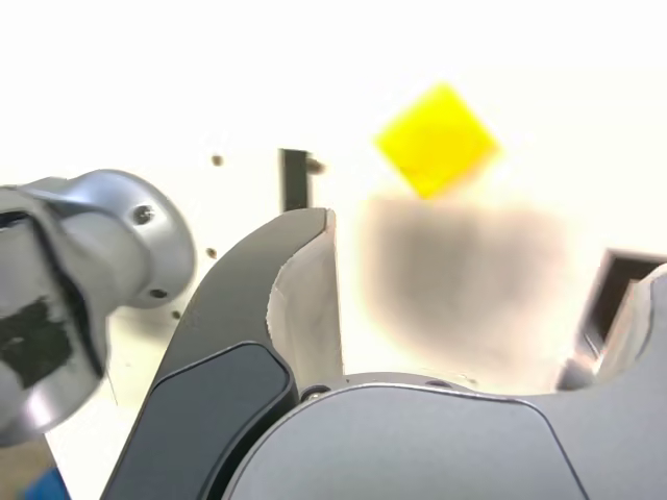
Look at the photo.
Question: Is point (287, 76) less than 40 centimetres out from the lens? Answer yes or no.
Answer: Yes

Question: Could you figure out which of point (34, 181) and point (263, 45) is farther away?
Answer: Point (34, 181)

Question: In three-dimensional space, how far apart are point (184, 232) and point (486, 294)?
Answer: 20.1 centimetres

Question: Let me know the depth of point (486, 294).
Answer: 25.2 centimetres

Question: how far apart point (518, 365) and point (263, 45)
Answer: 25.2 centimetres

